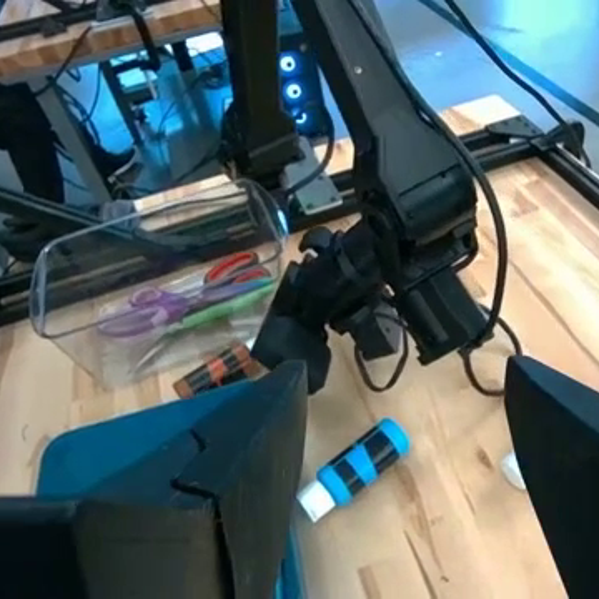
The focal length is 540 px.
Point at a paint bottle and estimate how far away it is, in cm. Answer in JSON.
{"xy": [353, 471], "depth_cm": 42.7}
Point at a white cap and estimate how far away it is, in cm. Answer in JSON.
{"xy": [315, 499], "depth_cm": 41.9}
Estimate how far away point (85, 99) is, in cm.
208.5
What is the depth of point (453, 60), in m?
2.929
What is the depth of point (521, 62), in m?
2.843
